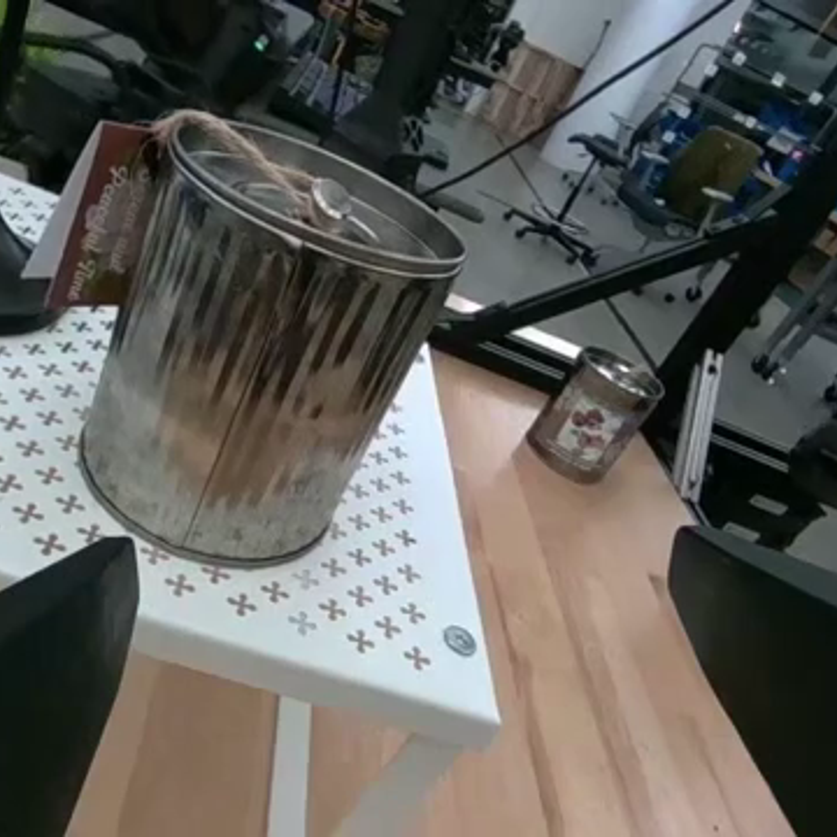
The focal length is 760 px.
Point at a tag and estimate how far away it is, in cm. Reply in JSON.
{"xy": [87, 247], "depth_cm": 18.7}
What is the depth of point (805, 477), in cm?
82.9
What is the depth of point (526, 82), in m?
4.53
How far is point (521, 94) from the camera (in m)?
4.55
